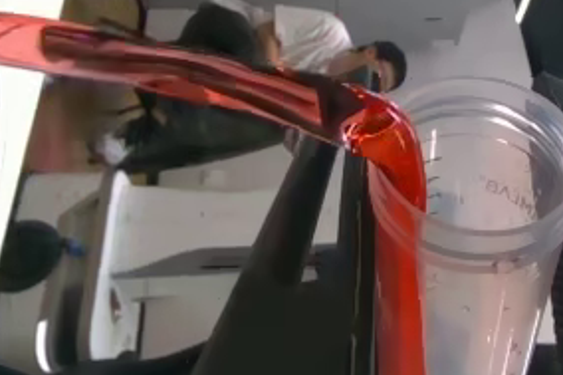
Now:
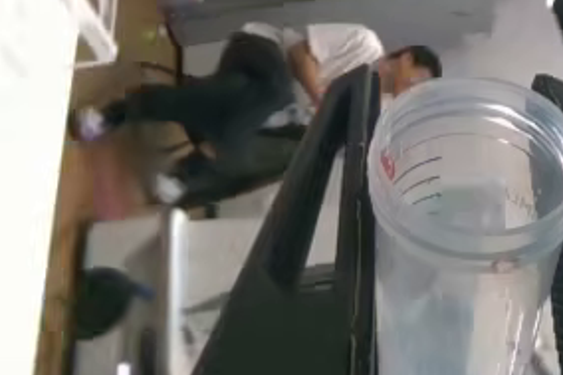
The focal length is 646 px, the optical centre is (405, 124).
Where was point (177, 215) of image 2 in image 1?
[119, 178]
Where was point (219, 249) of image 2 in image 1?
[158, 217]
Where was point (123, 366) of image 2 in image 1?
[43, 323]
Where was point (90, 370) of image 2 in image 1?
[8, 323]
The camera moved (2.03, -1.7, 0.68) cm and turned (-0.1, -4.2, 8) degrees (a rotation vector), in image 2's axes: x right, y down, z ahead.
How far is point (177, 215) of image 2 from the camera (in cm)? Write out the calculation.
In image 1: (119, 178)
Lens distortion: small
Corrected for the turn = (119, 178) rotated by (0.1, 4.2, -8) degrees = (184, 210)
Parallax in x = 184 - 177 = 7 px, too small to triangulate
Depth by eye ≈ 193.1 cm
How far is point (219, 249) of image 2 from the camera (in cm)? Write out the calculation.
In image 1: (158, 217)
Lens distortion: small
Corrected for the turn = (158, 217) rotated by (0.1, 4.2, -8) degrees = (226, 243)
Parallax in x = 226 - 219 = 7 px, too small to triangulate
Depth by eye ≈ 192.1 cm
